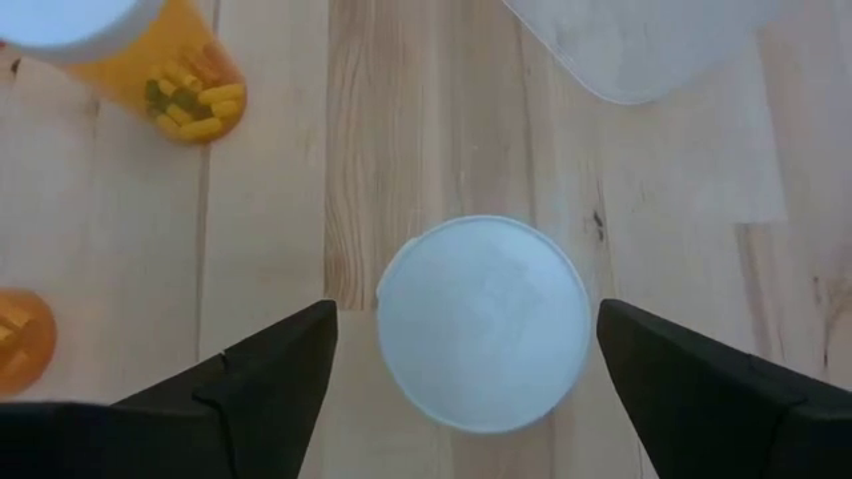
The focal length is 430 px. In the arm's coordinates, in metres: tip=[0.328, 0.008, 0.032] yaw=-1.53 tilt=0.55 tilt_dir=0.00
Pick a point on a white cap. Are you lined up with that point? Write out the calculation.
White cap: pixel (486, 318)
Going straight down, the gripper lands at: (469, 314)
Error right in the image ≈ 0.001 m
Error up in the image ≈ -0.002 m
Image right, in the arm's axes = (cos(yaw), sin(yaw)) = (cos(-1.53), sin(-1.53)) = (0.041, -0.999)
Image up, in the arm's axes = (-sin(yaw), cos(yaw)) = (0.999, 0.041)
Move = error right × image right + error up × image up = 0.001 × (0.041, -0.999) + (-0.002) × (0.999, 0.041) = (-0.002, -0.001) m
New position = tip + move = (0.328, 0.008) + (-0.002, -0.001) = (0.326, 0.007) m
Distance to move = √((-0.002)² + (-0.001)²) = 0.002 m
Lined up (within 0.02 m)? 0.002 < 0.02, so yes
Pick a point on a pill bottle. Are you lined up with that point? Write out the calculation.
Pill bottle: pixel (28, 326)
Going straight down, the gripper lands at: (469, 314)
Error right in the image ≈ -0.144 m
Error up in the image ≈ -0.004 m
Image right, in the arm's axes = (cos(yaw), sin(yaw)) = (cos(-1.53), sin(-1.53)) = (0.041, -0.999)
Image up, in the arm's axes = (-sin(yaw), cos(yaw)) = (0.999, 0.041)
Move = error right × image right + error up × image up = -0.144 × (0.041, -0.999) + (-0.004) × (0.999, 0.041) = (-0.010, 0.144) m
New position = tip + move = (0.328, 0.008) + (-0.010, 0.144) = (0.318, 0.152) m
Distance to move = √((-0.010)² + 0.144²) = 0.144 m
Lined up (within 0.02 m)? 0.144 ≥ 0.02, so no
